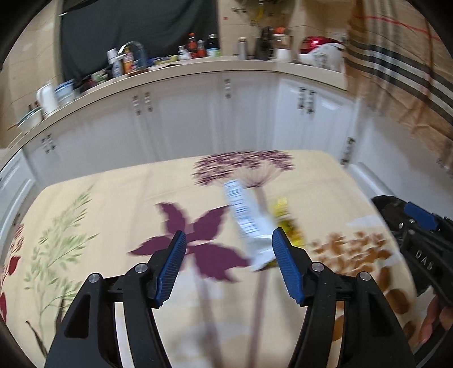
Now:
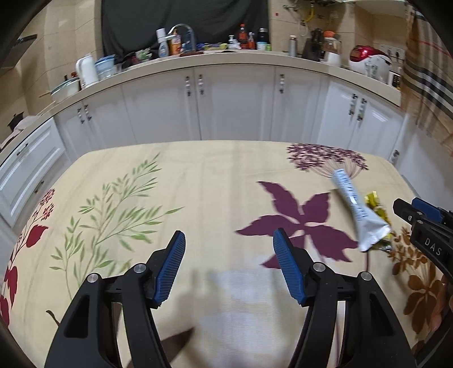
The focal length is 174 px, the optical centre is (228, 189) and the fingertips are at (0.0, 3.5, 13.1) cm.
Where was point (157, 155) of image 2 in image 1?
[91, 187]
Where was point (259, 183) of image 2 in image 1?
[155, 206]
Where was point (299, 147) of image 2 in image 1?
[208, 160]
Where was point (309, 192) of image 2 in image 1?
[201, 209]
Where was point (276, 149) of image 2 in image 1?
[182, 166]
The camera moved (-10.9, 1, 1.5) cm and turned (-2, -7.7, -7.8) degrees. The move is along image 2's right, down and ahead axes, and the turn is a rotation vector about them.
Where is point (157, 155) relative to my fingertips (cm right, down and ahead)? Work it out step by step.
Same point in image 1: (91, 187)
Lens distortion: too large to triangulate
Depth: about 28.4 cm
Right of the camera: about -12.5 cm
Down from the camera: about -6.0 cm
Offset = (right, down, depth) - fingertips = (-12.5, -6.0, 28.4) - (0.0, 3.5, 13.1) = (-12.5, -9.5, 15.3) cm
Is that point where the fingertips would close? no
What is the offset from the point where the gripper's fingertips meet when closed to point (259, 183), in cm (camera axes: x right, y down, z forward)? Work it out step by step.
Same point in image 1: (155, 206)
Lens distortion: small
With the camera's turn undone = (155, 206) rotated by (2, 7.7, 7.8) degrees = (180, 191)
Shift in x = 180 - 259 = -79 px
Pixels from centre = 180 - 228 = -48 px
Depth = (focal length * move right - pixels from centre * move ahead) / shift = (174 * (-10.9) - (-48) * 1.5) / (-79) = (-1896.6 - (-72)) / (-79) = -1824.6 / (-79) = 23.1 cm
Right of the camera = (x - centre x) * depth / focal length = (259 - 228) * 23.1 / 174 = 4.1 cm
Down from the camera = (y - centre y) * depth / focal length = (183 - 189) * 23.1 / 174 = -0.8 cm
Offset = (right, down, depth) - fingertips = (4.1, -0.8, 23.1) - (0.0, 3.5, 13.1) = (4.1, -4.3, 10.0) cm
Is that point where the fingertips would close? no
